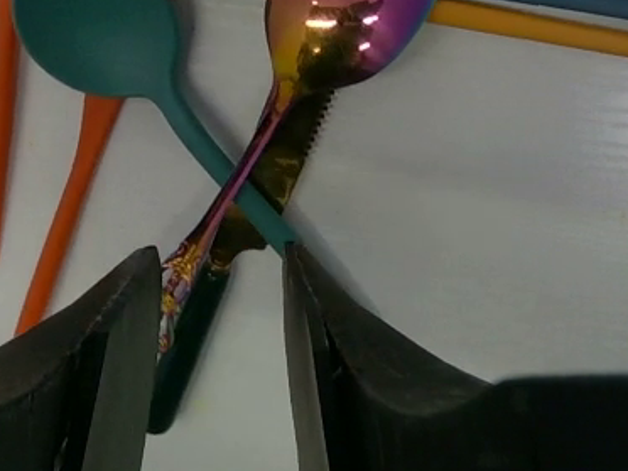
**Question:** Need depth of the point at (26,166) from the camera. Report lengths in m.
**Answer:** It's about 0.206 metres away.

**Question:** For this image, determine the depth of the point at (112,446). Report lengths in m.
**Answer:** 0.096 metres, roughly.

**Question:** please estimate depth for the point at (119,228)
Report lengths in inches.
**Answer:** 8.3 inches, roughly.

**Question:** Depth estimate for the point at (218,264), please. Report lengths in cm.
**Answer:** Maybe 19.9 centimetres.

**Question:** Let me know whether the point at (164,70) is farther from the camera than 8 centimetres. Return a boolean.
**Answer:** true

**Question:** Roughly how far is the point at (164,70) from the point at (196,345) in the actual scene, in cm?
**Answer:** Somewhere around 9.2 centimetres.

